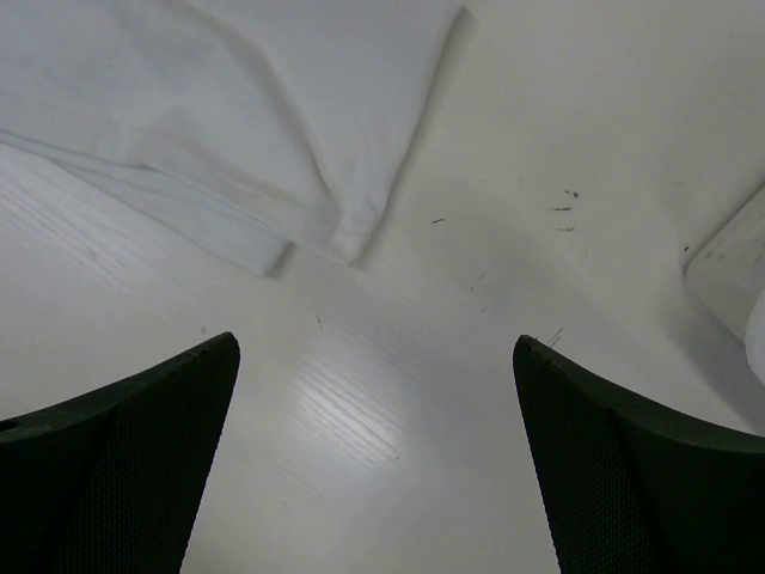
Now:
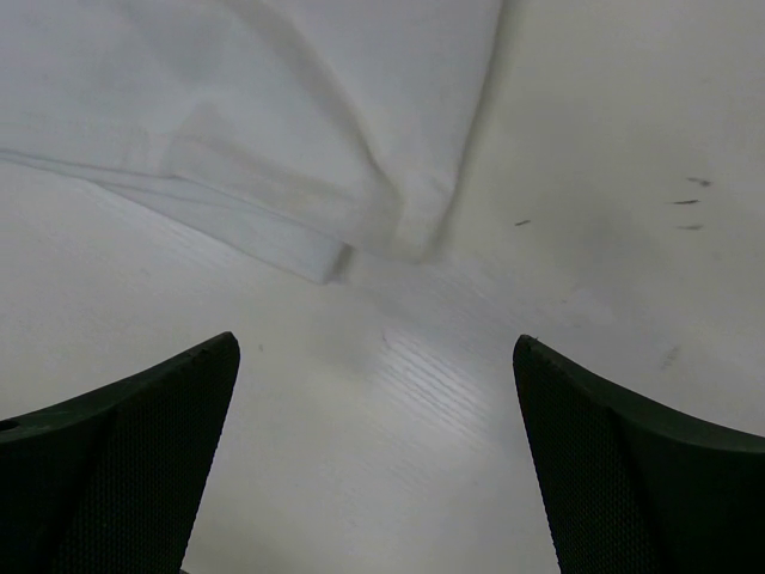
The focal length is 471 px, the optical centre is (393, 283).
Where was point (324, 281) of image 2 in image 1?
[265, 275]
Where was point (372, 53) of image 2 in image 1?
[328, 87]
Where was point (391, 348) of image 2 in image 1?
[319, 340]
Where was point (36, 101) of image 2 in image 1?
[11, 80]
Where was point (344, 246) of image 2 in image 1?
[288, 244]
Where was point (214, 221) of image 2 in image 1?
[170, 211]
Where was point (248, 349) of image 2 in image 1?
[185, 334]
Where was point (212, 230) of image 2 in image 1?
[167, 219]
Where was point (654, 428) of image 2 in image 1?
on the gripper
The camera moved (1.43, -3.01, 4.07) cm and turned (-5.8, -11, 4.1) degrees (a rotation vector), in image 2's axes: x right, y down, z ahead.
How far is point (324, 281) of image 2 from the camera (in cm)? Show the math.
In image 1: (265, 275)
Lens distortion: small
With the camera's turn undone = (265, 275) rotated by (5.8, 11, -4.1) degrees = (356, 234)
Disparity in y = 234 − 281 = -47 px
Pixels from centre = 234 − 283 = -49 px
Depth = (focal length × move down − pixels from centre × move ahead) / disparity = (471 × (-3.01) − (-49) × 4.07) / (-47) = (-1417.71 − (-199.43)) / (-47) = -1218.28 / (-47) = 25.9 cm
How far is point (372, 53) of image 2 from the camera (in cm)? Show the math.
In image 1: (328, 87)
Lens distortion: small
With the camera's turn undone = (328, 87) rotated by (5.8, 11, -4.1) degrees = (402, 33)
Disparity in x = 402 − 372 = 30 px
Pixels from centre = 402 − 393 = 9 px
Depth = (focal length × move right − pixels from centre × move ahead) / disparity = (471 × 1.43 − 9 × 4.07) / 30 = (673.53 − 36.63) / 30 = 636.9 / 30 = 21.2 cm
